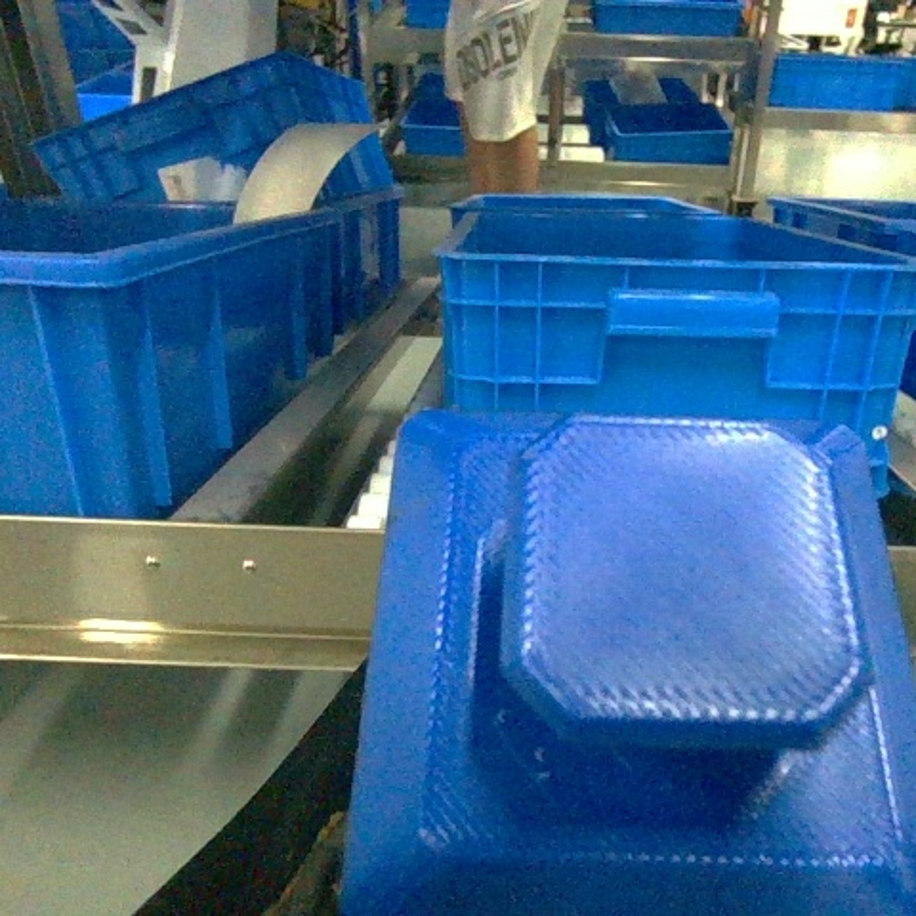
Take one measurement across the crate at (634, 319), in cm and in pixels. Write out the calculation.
Actual size ≈ 30.2 cm
Opposite edges: (444, 281), (899, 372)
Size in the image = √((899 − 444)² + (372 − 281)²) = 464 px
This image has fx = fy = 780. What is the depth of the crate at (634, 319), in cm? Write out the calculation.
Distance = focal length × actual size ÷ size in the image = 780 × 30.2 ÷ 464 = 50.8 cm
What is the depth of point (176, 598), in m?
0.472
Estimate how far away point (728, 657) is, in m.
0.061
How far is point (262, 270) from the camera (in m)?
0.628
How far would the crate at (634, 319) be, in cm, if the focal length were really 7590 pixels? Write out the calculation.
Distance = focal length × actual size ÷ size in the image = 7590 × 30.2 ÷ 464 = 494.0 cm
